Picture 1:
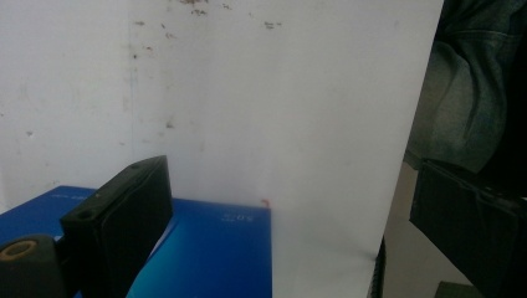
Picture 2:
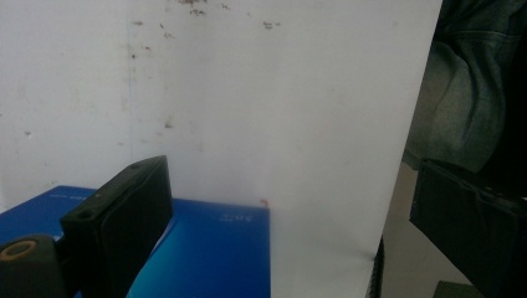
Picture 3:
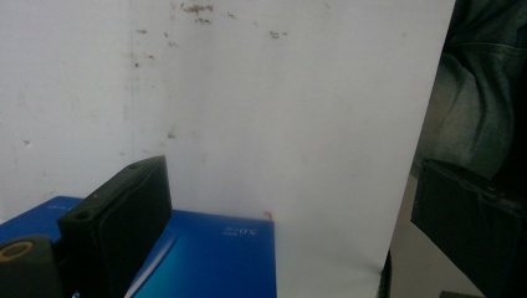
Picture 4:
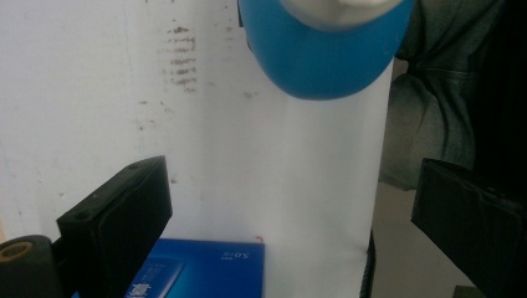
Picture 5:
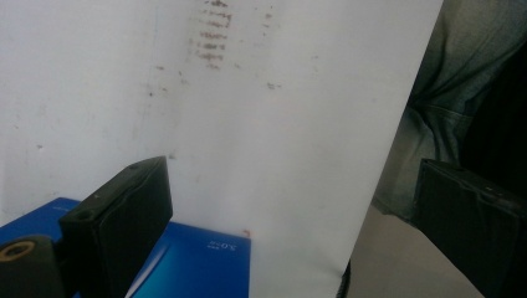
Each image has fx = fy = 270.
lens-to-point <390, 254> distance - 112.2 cm
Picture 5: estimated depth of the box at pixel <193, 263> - 28.4 cm
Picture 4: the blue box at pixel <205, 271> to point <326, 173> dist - 18.4 cm
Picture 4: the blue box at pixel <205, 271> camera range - 31.1 cm
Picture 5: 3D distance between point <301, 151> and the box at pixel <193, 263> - 17.4 cm
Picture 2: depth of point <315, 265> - 33.8 cm
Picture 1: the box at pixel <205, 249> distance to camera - 23.8 cm
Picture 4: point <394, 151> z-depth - 42.7 cm
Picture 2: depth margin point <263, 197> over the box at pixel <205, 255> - 8.1 cm
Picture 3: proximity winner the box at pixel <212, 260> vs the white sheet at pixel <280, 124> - The box
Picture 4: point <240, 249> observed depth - 35.0 cm
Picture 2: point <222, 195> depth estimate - 31.1 cm
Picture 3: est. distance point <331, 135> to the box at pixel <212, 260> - 16.6 cm
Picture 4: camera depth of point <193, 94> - 31.6 cm
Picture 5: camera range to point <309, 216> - 34.9 cm
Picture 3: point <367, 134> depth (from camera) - 28.0 cm
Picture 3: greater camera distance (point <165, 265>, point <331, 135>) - Point <331, 135>
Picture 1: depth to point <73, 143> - 29.5 cm
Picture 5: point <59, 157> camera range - 32.1 cm
